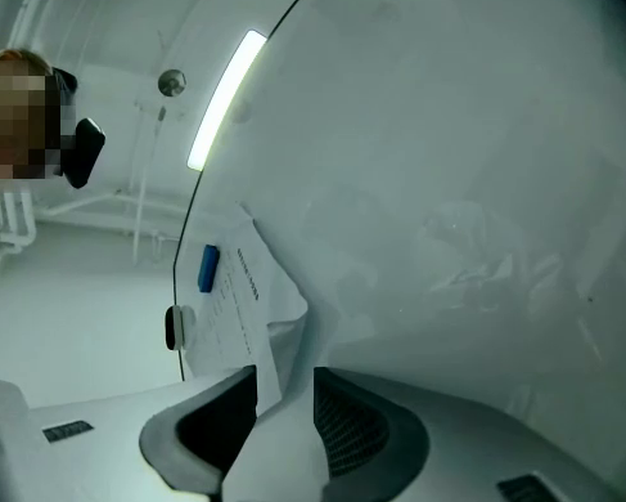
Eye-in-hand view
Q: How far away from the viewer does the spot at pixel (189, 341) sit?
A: 0.352 meters.
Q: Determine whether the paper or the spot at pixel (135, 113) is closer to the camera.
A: The paper.
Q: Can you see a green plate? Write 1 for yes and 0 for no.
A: 0
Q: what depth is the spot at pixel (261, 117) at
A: 0.253 meters.
